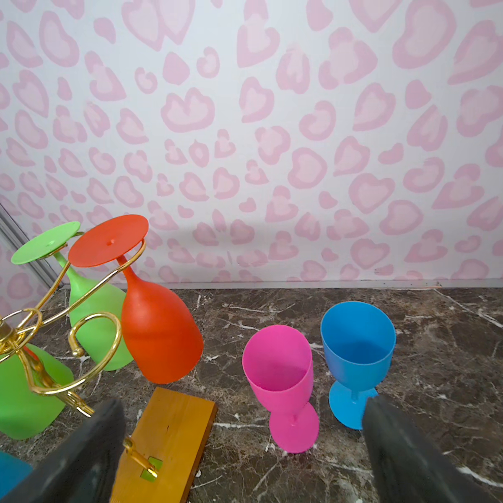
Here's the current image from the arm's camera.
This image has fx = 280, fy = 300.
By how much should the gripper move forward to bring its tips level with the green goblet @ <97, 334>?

About 201 mm, forward only.

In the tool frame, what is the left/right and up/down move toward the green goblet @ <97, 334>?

The gripper should go 170 mm left and 147 mm down.

